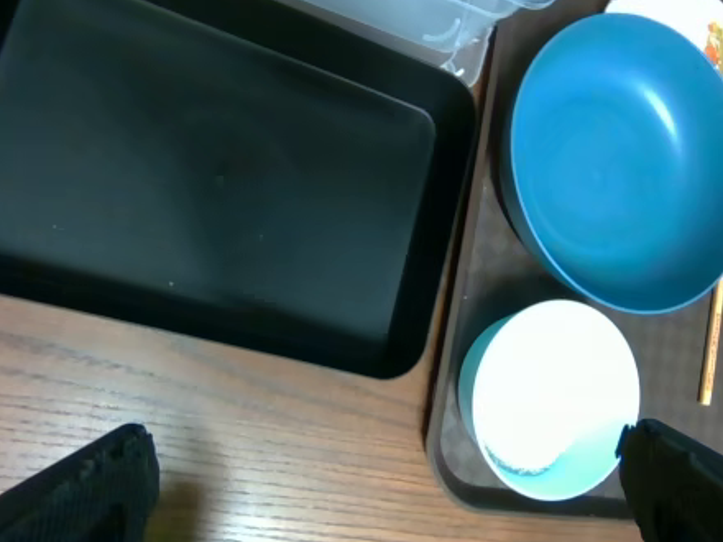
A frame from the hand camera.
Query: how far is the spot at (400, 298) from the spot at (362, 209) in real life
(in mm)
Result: 61 millimeters
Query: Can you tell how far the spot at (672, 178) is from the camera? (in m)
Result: 0.39 meters
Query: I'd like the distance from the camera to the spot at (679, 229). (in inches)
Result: 15 inches
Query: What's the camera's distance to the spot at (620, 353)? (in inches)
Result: 13 inches
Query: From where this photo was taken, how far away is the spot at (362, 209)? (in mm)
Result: 337 millimeters
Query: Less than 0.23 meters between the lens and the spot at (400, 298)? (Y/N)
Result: N
